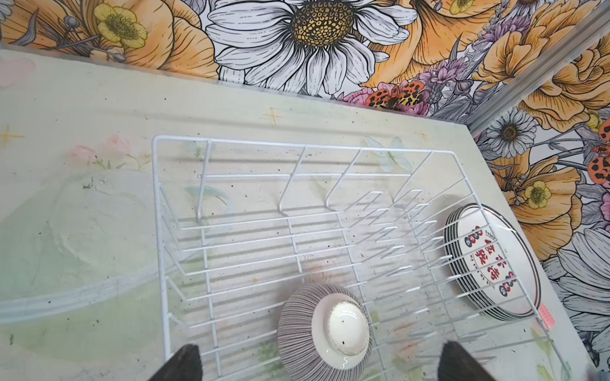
Check: point <530, 343> nearer than 710 mm to camera?
(A) No (B) Yes
B
Find the distance between point <461, 152> and the camera.
(A) 277 mm (B) 1162 mm (C) 721 mm (D) 447 mm
C
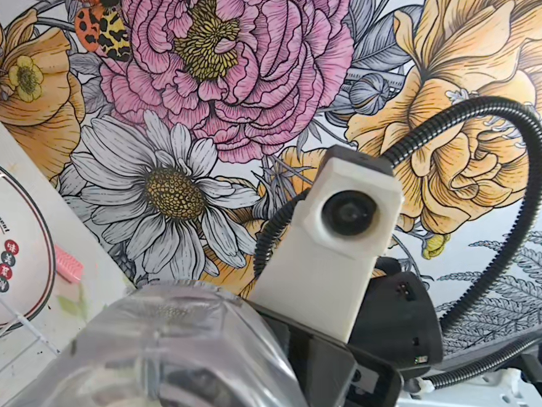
Check: point <64, 224> nearer than 290 mm to camera?
(A) Yes (B) No
B
Find the distance between point <443, 277> and the camera.
(A) 1946 mm (B) 754 mm (C) 1211 mm
B
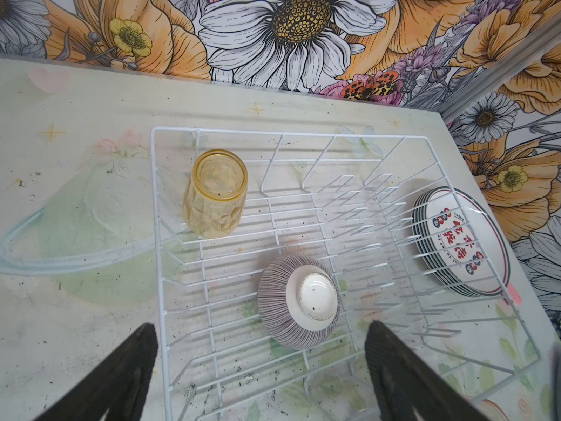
Check: point <195, 28> nearer than 300 mm to camera?
(A) No (B) Yes
A
Find the distance between point <57, 168> and the camera.
(A) 619 mm (B) 293 mm
B
